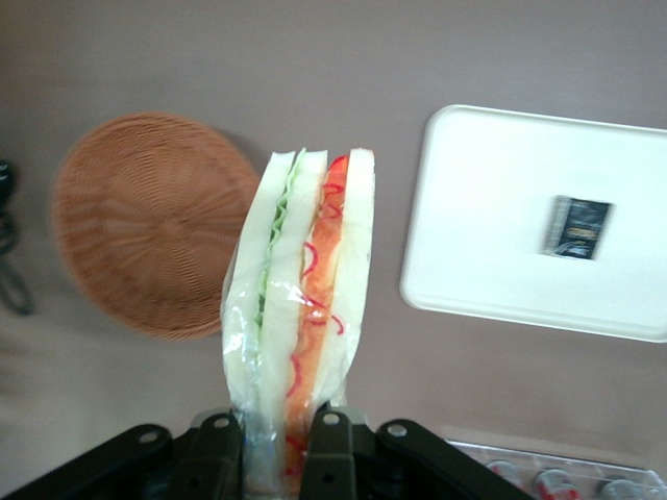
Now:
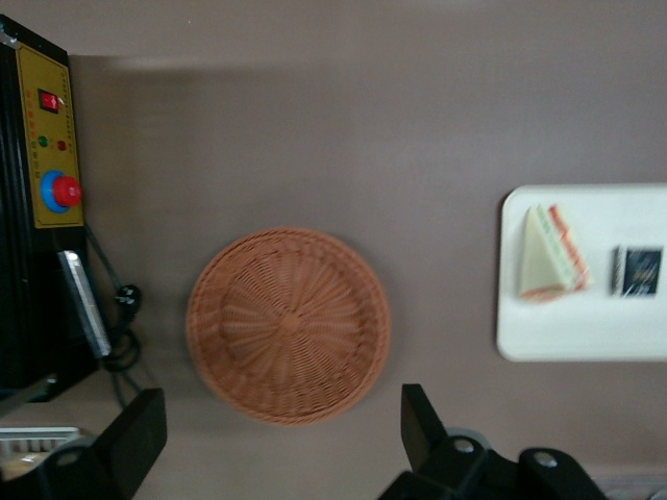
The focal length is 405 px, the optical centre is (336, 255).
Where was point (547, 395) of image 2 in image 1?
[449, 352]
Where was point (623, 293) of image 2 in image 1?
[558, 250]
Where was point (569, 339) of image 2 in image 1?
[484, 294]
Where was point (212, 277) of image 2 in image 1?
[82, 162]
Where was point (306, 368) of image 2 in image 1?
[189, 281]
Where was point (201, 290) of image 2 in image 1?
[68, 174]
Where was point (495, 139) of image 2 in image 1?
[434, 39]
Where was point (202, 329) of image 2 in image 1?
[72, 221]
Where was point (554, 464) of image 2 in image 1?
on the gripper
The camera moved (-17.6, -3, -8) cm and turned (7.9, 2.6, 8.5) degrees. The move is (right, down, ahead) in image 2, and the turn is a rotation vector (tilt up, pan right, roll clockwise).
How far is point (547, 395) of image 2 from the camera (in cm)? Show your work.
Same point in image 1: (449, 352)
Lens distortion: small
Corrected for the turn = (449, 352) rotated by (-7.9, -2.6, -8.5) degrees = (451, 394)
Shift in x = 451 - 547 = -96 px
Pixels from centre = 451 - 336 = 115 px
Depth = (focal length × move right - pixels from centre × move ahead) / shift = (405 × (-17.6) - 115 × (-8)) / (-96) = (-7128 - (-920)) / (-96) = -6208 / (-96) = 64.7 cm
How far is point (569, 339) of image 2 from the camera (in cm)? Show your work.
Same point in image 1: (484, 294)
Lens distortion: small
Corrected for the turn = (484, 294) rotated by (-7.9, -2.6, -8.5) degrees = (474, 329)
Shift in x = 474 - 569 = -95 px
Pixels from centre = 474 - 336 = 138 px
Depth = (focal length × move right - pixels from centre × move ahead) / shift = (405 × (-17.6) - 138 × (-8)) / (-95) = (-7128 - (-1104)) / (-95) = -6024 / (-95) = 63.4 cm
